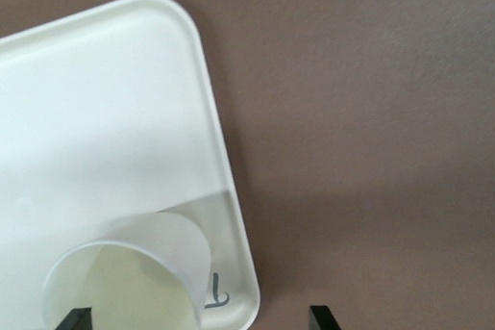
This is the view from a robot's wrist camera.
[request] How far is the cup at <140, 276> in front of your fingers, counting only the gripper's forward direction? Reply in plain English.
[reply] 8.3cm forward.
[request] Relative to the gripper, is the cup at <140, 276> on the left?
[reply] Yes
